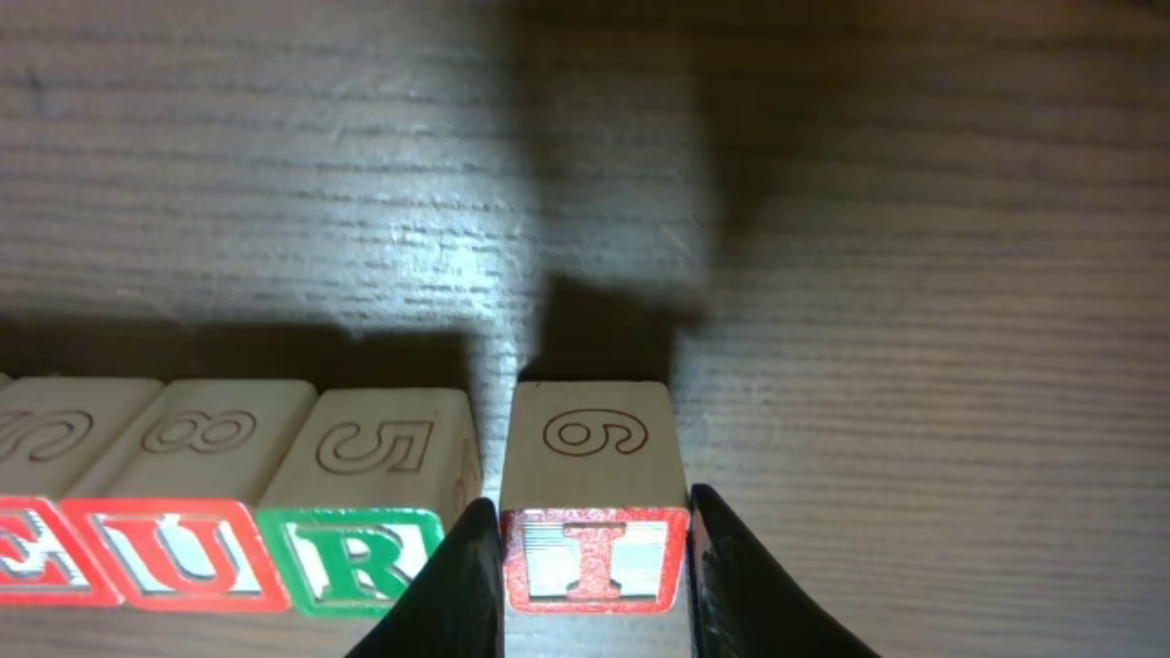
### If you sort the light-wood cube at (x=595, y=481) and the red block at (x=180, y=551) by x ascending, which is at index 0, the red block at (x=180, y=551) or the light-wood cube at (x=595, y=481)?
the red block

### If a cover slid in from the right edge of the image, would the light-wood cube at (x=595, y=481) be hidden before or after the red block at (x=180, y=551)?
before

